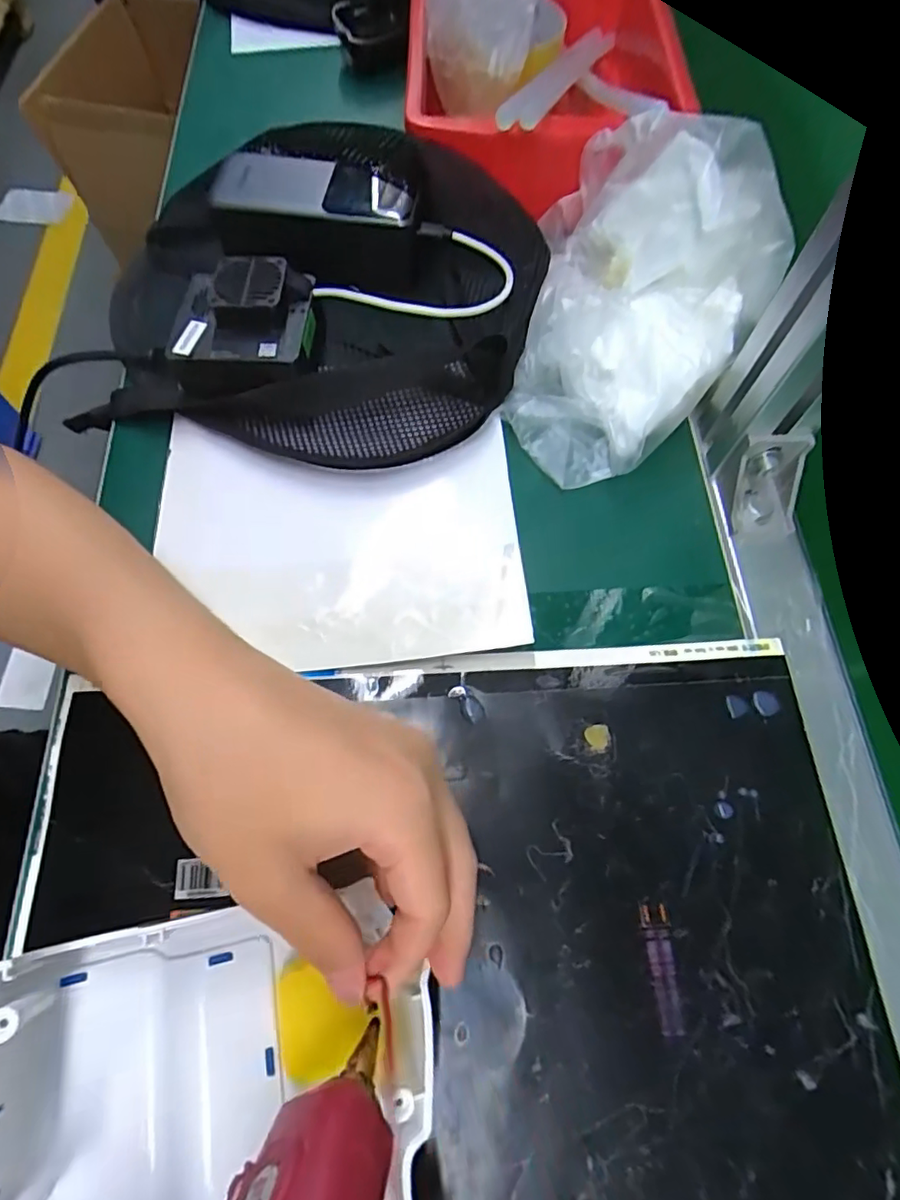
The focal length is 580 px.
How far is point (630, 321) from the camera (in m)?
0.275
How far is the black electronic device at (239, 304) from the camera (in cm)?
33.3
